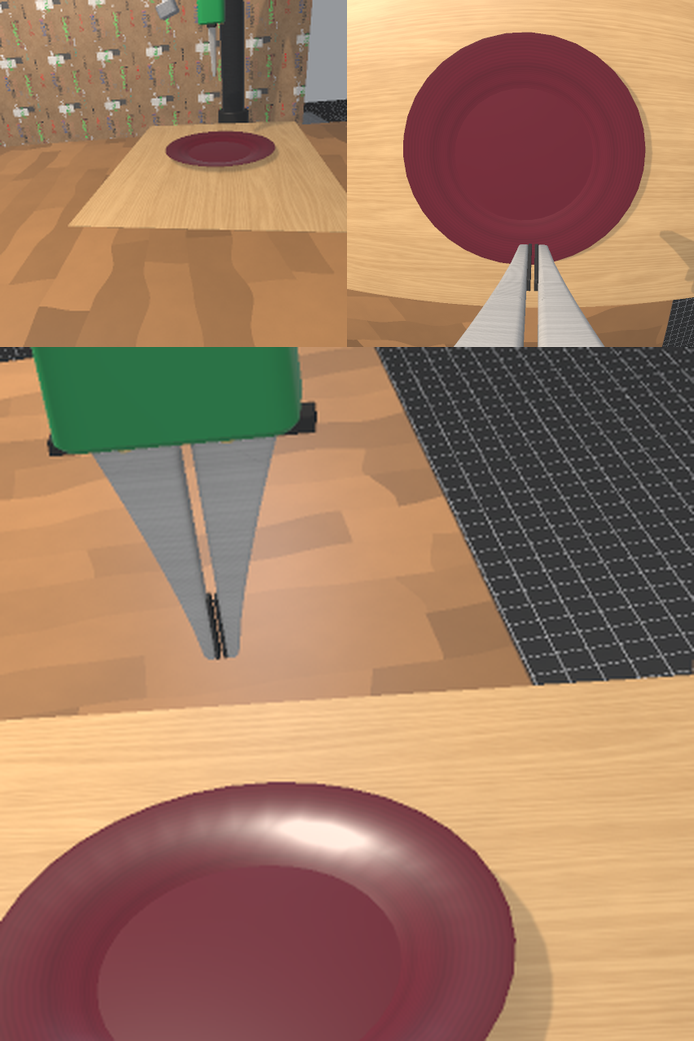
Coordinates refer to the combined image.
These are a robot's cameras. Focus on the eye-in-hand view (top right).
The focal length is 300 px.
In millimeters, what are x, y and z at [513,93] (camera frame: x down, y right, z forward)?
(-71, -6, 257)

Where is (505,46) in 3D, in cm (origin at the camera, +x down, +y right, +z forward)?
(-10.6, -1.3, 23.3)

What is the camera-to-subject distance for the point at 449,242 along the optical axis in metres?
0.318

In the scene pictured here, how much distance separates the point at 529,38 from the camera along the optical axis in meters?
0.229

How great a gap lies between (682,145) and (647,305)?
22.0cm

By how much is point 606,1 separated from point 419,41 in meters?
0.172

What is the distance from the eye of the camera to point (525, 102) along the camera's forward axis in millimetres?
259

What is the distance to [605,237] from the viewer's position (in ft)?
1.013

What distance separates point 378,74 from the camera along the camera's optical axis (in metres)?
0.257

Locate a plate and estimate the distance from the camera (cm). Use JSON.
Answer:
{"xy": [524, 147], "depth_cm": 27.4}

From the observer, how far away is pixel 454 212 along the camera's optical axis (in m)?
0.292

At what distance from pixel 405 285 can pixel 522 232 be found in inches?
6.98

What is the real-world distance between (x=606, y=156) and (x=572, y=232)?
8.4 centimetres

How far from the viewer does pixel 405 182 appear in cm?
29.5

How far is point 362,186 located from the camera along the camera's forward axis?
0.299 meters
